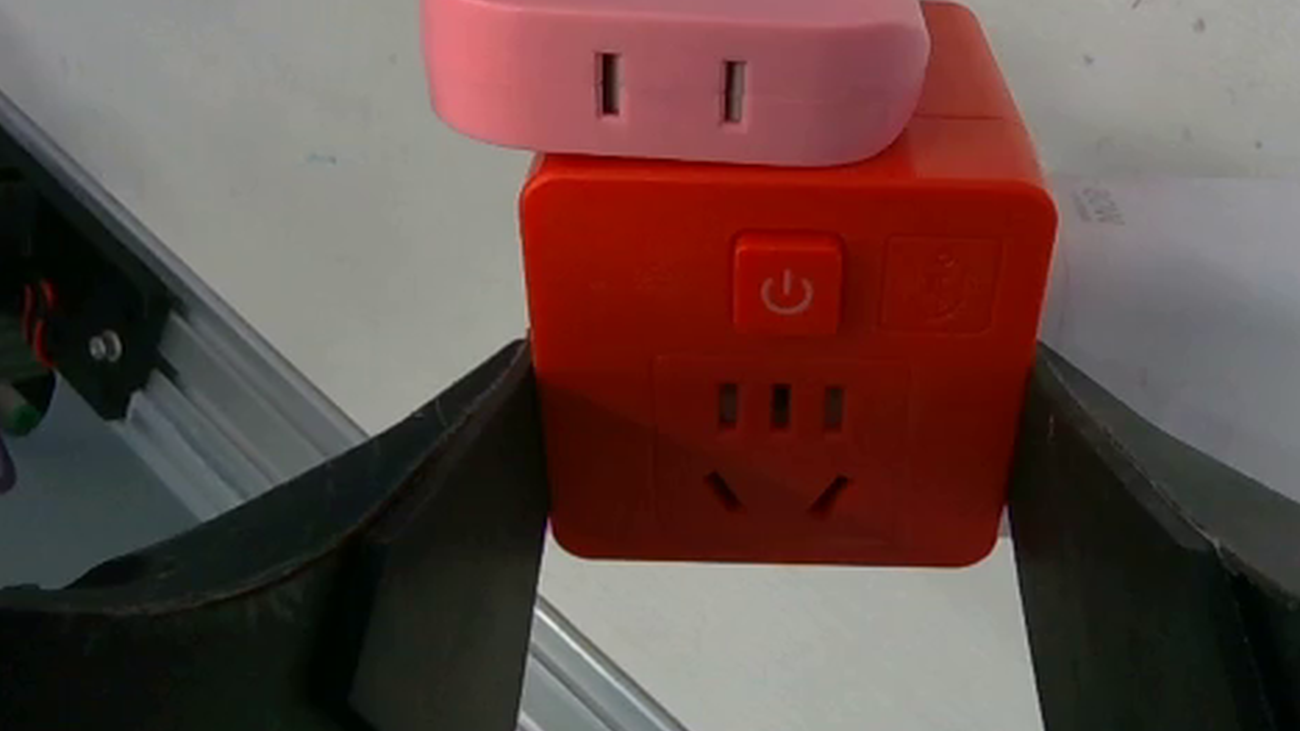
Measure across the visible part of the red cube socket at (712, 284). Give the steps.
True size ≈ 5.7 cm
Endpoints: (529, 284), (1045, 284)
Apparent size = 1045 - 529 = 516 px
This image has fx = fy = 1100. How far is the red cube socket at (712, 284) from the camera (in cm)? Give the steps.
Distance from the camera = focal length · true size / apparent size = 1100 · 5.7 / 516 = 12.2 cm
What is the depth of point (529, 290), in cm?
12.1
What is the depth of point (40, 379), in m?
0.498
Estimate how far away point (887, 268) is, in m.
0.120
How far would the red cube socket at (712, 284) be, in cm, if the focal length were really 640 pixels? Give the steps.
Distance from the camera = focal length · true size / apparent size = 640 · 5.7 / 516 = 7.1 cm
